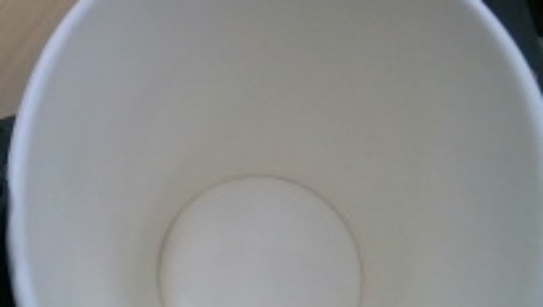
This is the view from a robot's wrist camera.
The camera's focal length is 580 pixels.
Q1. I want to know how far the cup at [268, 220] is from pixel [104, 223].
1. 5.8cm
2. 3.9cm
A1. 2. 3.9cm

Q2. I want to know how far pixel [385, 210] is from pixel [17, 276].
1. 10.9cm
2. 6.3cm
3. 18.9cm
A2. 2. 6.3cm

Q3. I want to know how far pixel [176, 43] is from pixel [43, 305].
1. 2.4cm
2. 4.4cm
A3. 2. 4.4cm

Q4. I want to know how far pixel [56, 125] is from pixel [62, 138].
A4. 0.2cm.

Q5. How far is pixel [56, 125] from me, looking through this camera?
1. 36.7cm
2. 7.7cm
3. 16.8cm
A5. 2. 7.7cm

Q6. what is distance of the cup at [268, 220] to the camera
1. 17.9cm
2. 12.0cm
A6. 2. 12.0cm

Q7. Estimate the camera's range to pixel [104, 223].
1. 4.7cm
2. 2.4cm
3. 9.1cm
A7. 3. 9.1cm

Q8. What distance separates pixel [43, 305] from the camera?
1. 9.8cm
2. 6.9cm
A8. 2. 6.9cm

